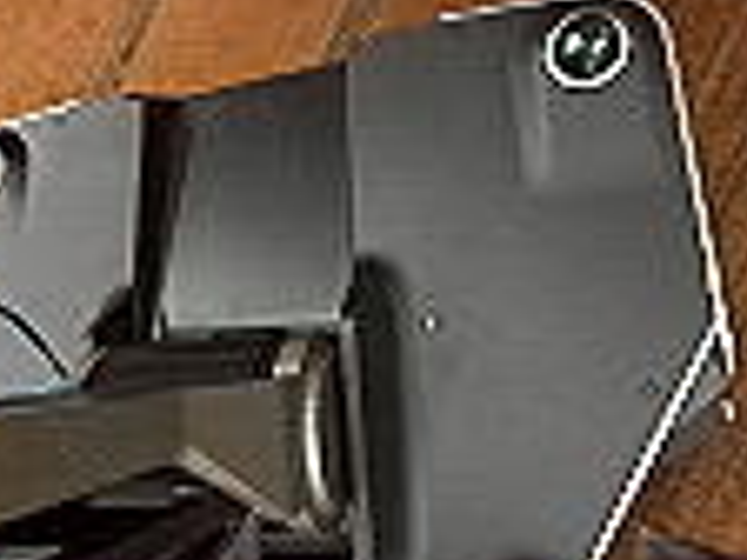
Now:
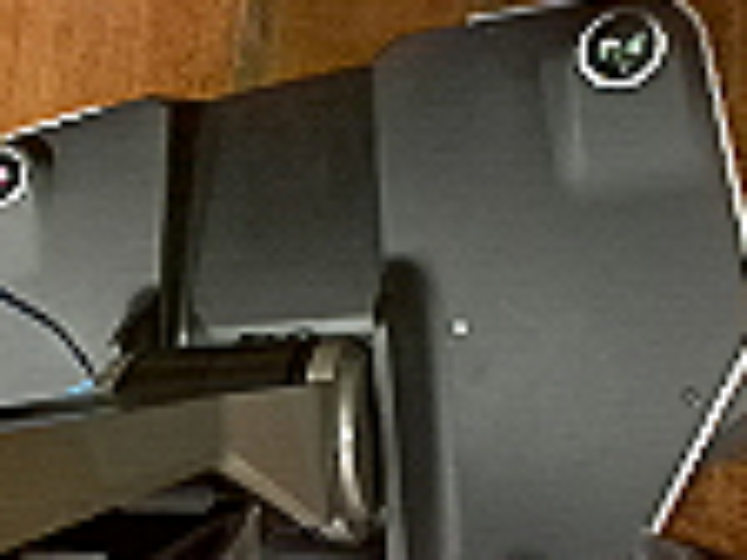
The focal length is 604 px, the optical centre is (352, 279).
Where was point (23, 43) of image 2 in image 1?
out of view
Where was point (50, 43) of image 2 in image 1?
out of view
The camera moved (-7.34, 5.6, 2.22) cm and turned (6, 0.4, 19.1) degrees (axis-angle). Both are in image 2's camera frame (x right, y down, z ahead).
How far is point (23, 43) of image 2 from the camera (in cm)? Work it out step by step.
In image 1: out of view, so can't triangulate
Depth: about 95.1 cm
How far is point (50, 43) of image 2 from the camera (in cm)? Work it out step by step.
In image 1: out of view, so can't triangulate
Depth: about 93.1 cm
